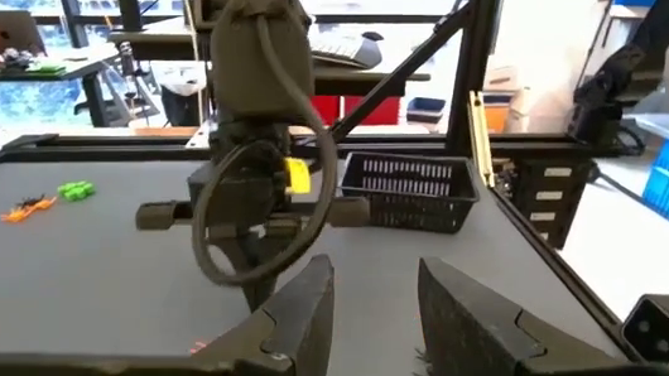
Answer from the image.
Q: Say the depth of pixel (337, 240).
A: Approximately 45.6cm.
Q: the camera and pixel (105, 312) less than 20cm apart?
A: No.
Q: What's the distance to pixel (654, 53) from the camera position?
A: Approximately 62.5cm.
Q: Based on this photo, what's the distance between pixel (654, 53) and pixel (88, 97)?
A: Approximately 222.9cm.
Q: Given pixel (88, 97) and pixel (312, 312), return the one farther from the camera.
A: Pixel (88, 97).
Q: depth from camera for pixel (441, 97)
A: Approximately 337.7cm.
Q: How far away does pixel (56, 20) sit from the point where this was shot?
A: Approximately 286.1cm.
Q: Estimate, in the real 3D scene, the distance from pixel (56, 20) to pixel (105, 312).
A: Approximately 333.2cm.
